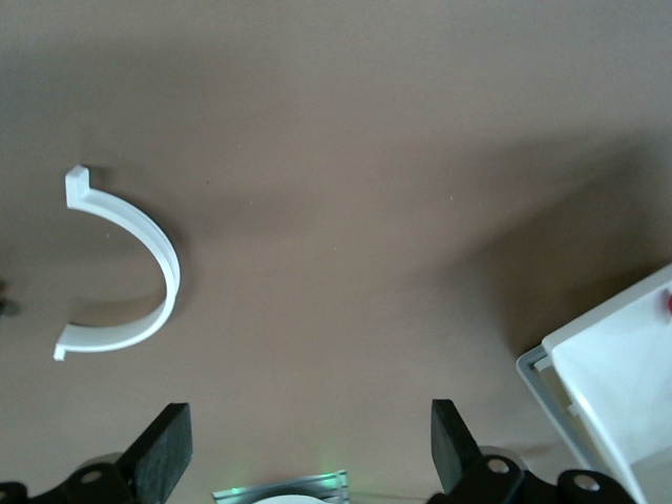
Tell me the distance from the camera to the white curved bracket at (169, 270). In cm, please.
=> Roughly 35.5 cm.
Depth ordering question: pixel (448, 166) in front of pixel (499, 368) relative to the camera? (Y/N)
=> Y.
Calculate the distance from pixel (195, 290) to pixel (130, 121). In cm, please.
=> Roughly 16.2 cm.
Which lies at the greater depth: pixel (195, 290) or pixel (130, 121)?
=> Pixel (195, 290).
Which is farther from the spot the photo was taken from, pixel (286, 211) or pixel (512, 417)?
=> Pixel (512, 417).
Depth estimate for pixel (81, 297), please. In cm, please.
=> Roughly 37.9 cm.
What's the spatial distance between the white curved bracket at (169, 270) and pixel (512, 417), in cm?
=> Roughly 51.5 cm.
